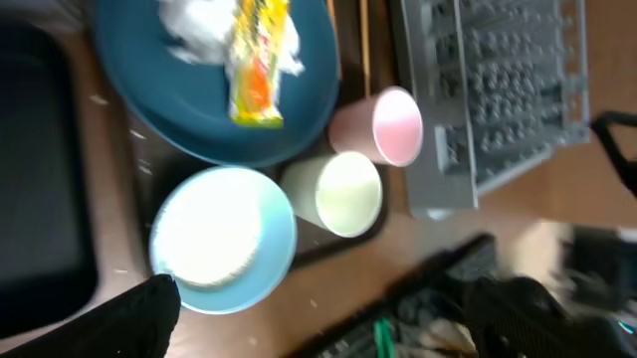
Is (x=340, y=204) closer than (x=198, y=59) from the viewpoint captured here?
No

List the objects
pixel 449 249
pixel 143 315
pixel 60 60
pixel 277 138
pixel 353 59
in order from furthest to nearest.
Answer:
pixel 449 249 → pixel 353 59 → pixel 277 138 → pixel 60 60 → pixel 143 315

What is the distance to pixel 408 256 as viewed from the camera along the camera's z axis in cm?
48.0

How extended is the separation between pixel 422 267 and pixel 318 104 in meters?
0.319

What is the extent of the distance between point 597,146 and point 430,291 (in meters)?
0.587

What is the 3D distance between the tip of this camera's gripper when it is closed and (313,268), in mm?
287

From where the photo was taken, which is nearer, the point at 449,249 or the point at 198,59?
the point at 198,59

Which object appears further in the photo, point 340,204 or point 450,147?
point 450,147

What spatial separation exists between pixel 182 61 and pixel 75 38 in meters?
0.073

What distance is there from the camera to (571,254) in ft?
8.996

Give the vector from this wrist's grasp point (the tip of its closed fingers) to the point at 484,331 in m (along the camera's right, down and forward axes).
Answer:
(0.044, 0.007, -0.010)

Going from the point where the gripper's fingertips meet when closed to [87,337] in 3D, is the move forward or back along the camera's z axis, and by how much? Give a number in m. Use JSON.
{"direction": "back", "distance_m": 0.032}

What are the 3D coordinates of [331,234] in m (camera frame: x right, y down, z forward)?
(0.013, 0.065, 0.388)

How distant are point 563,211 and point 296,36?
2.771 ft

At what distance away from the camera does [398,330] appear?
0.439m

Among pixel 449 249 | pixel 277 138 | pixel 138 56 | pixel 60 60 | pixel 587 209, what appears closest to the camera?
pixel 60 60

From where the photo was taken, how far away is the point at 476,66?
0.541 metres

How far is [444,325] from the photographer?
49.9 centimetres

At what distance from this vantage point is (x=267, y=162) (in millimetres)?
281

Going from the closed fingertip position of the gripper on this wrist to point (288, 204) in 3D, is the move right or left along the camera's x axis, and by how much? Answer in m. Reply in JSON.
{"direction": "left", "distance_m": 0.029}

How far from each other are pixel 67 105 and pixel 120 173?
0.194ft

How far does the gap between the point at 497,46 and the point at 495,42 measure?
1.0 centimetres

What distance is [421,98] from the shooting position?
1.367 feet

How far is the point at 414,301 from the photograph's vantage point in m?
0.454

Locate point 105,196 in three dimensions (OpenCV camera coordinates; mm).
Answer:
(-166, 13, 247)

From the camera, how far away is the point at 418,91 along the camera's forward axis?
0.418 m

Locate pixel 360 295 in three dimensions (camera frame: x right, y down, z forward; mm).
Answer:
(52, 152, 422)
